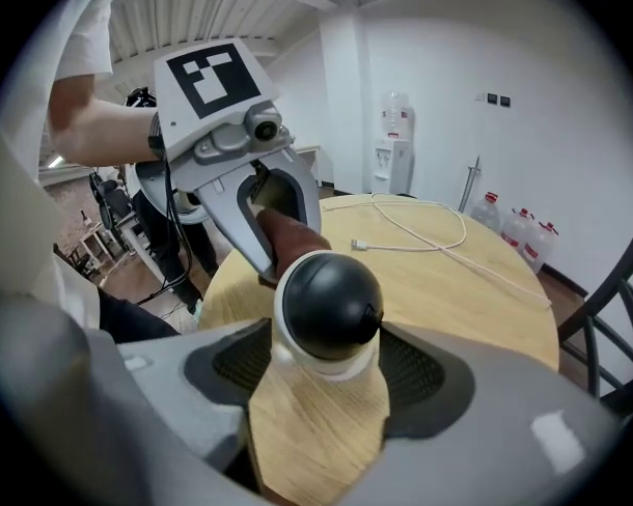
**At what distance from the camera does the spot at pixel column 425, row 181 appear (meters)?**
It's roughly 1.316 m from the lens.

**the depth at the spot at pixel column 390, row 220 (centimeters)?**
It's roughly 32.5 cm from the lens.

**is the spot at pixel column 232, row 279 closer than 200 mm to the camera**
No.

